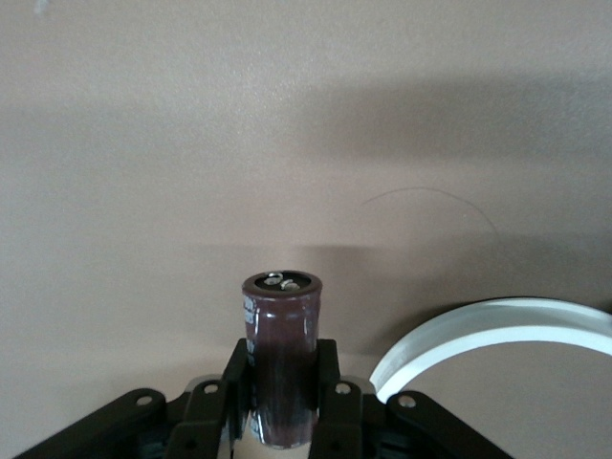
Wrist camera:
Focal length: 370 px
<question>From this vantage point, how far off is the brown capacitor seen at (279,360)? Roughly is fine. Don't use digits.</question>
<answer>thirteen centimetres</answer>
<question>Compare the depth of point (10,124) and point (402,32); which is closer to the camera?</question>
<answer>point (402,32)</answer>
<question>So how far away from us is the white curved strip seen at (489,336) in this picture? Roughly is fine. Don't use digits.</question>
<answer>sixteen centimetres</answer>
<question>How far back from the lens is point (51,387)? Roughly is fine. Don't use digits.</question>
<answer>twenty-five centimetres</answer>
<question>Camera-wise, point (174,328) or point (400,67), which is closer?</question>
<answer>point (400,67)</answer>
